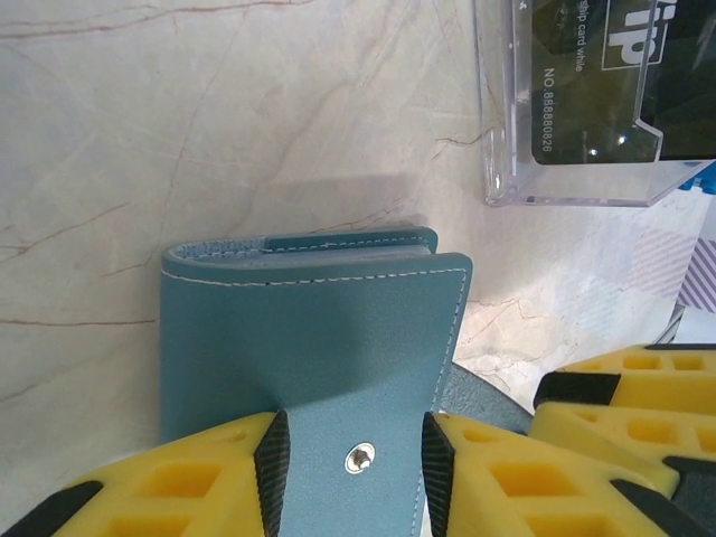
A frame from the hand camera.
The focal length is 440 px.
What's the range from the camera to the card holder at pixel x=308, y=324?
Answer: ~8.8 cm
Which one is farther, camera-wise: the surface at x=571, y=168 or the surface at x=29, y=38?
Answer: the surface at x=571, y=168
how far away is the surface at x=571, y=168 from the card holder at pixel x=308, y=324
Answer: ~11.3 cm
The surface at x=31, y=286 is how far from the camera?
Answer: ~7.1 cm
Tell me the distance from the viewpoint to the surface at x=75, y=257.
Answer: ~7.4 cm
